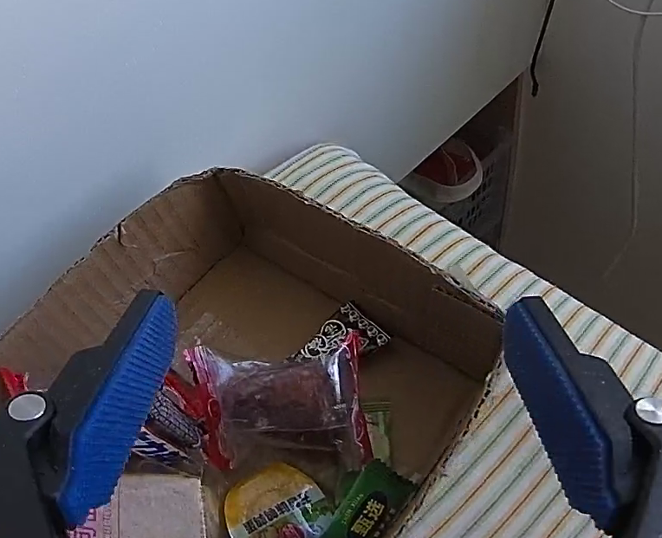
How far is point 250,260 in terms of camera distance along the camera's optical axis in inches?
11.27

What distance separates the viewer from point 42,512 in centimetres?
5.8

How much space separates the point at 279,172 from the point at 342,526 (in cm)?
21.9

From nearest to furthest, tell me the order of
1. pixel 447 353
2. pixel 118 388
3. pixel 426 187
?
1. pixel 118 388
2. pixel 447 353
3. pixel 426 187

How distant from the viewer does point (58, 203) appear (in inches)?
10.13

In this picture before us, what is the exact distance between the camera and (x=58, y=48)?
0.684 feet

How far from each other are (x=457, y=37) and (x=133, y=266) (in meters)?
0.326

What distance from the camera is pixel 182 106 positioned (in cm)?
27.8

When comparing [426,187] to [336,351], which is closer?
[336,351]

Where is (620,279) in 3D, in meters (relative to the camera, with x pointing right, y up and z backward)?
(0.371, -0.028, -0.618)

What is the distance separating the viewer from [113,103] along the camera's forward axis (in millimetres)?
247

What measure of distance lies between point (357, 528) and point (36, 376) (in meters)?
0.158

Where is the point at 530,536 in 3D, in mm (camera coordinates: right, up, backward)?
(79, -114, -190)

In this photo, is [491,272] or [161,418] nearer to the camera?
[161,418]

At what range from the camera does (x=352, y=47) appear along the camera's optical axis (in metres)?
0.339

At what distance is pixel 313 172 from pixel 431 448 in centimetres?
18.2

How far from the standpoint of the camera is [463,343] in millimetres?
214

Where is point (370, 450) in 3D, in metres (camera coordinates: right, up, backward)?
(0.016, -0.075, -0.209)

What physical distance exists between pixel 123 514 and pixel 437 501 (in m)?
0.124

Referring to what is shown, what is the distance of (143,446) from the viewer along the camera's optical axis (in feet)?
0.639

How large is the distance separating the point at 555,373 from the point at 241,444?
0.157 m

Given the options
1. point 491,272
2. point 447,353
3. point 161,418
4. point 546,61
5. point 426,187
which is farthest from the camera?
point 426,187

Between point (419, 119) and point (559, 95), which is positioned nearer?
point (419, 119)
